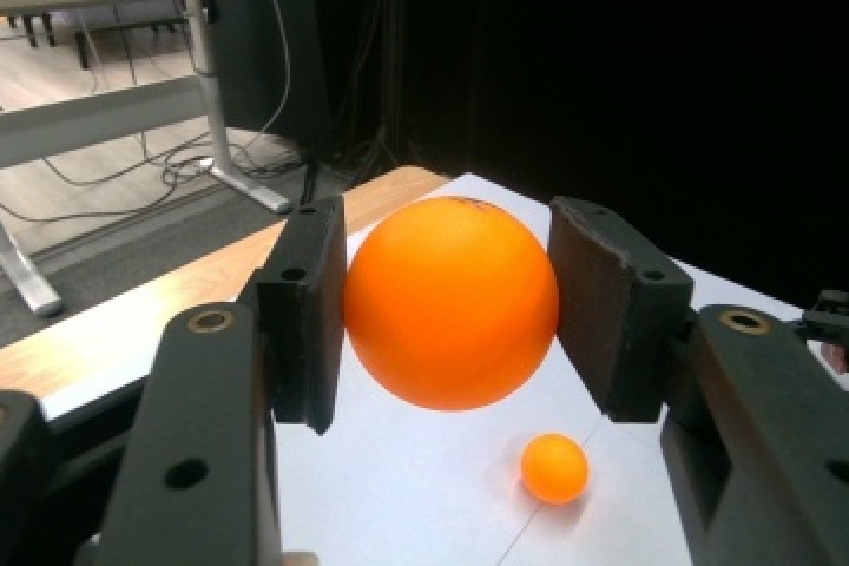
With the gripper opened to 82 millimeters, will the small round orange plastic ball located at (553, 463) fit between the fingers?

yes

From where this photo was taken, how far away is the small round orange plastic ball located at (553, 463)?

About 297 millimeters.

